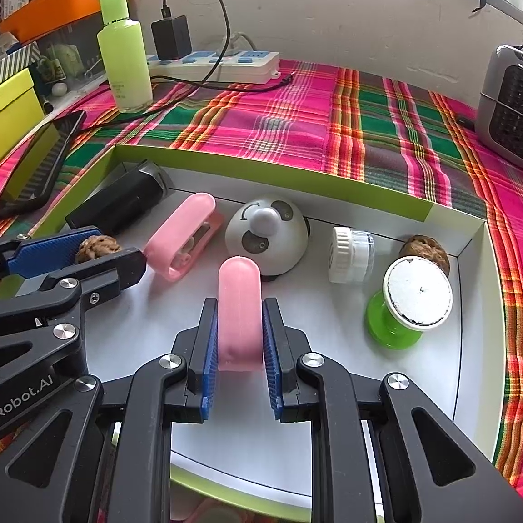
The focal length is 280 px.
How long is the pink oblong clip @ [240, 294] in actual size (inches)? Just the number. 2
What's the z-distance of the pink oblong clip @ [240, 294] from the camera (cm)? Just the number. 11
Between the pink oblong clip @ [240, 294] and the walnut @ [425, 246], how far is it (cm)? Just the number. 9
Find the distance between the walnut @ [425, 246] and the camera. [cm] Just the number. 12
